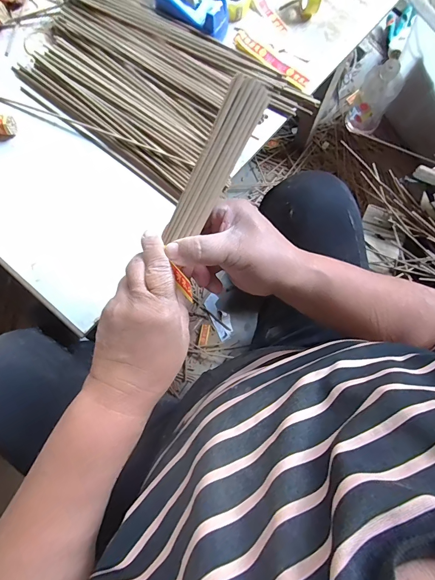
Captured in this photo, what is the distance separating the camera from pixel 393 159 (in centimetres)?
92.3

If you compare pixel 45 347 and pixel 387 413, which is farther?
pixel 45 347

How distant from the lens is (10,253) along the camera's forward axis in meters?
0.41

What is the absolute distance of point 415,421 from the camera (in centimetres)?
17.8

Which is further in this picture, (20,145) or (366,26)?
(366,26)

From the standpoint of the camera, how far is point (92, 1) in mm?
454

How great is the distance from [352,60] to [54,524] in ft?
3.76

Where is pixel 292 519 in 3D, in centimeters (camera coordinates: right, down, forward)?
(3.6, 11.0, 16.2)

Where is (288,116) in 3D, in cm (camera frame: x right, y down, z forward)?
(10.2, -24.8, 48.0)

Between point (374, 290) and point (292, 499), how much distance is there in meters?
0.19

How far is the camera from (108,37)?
46.3cm

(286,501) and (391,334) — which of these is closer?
(286,501)

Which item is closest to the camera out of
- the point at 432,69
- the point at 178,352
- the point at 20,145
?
the point at 178,352

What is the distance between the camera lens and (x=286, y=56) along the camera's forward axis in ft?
1.63

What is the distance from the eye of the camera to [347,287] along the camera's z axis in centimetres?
28.3

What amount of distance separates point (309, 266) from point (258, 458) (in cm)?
14.8

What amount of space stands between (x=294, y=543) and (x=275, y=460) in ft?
0.14

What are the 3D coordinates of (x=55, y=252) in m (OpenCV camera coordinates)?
(-0.211, -0.049, 0.427)

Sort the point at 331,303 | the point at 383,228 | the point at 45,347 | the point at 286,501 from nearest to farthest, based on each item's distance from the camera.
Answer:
1. the point at 286,501
2. the point at 331,303
3. the point at 45,347
4. the point at 383,228

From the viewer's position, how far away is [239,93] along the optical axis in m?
0.24

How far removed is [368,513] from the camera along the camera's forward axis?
0.14 meters

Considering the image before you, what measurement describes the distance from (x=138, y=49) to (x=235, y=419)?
0.50 metres

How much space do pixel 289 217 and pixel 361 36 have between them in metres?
0.31
